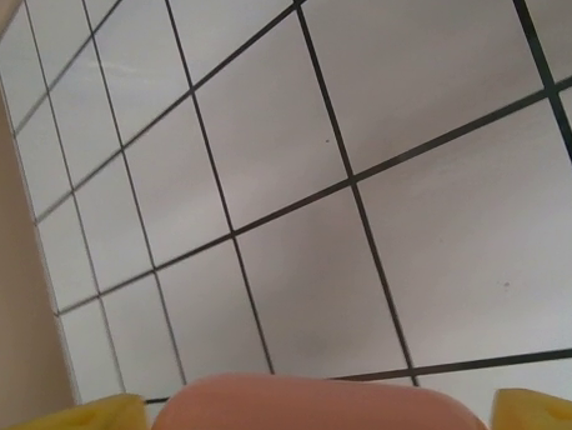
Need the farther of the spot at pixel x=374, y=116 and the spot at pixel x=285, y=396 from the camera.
The spot at pixel x=374, y=116
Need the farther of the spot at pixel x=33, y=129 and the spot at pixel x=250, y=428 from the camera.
The spot at pixel x=33, y=129
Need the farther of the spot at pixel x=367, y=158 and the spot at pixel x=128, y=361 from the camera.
The spot at pixel x=128, y=361
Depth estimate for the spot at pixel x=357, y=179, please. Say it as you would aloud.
Ten inches
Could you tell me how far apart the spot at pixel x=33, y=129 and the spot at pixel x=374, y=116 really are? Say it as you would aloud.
Sixteen inches
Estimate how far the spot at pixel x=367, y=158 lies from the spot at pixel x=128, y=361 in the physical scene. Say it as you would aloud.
Twelve inches
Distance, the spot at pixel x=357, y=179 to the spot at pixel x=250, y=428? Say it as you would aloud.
Seven inches
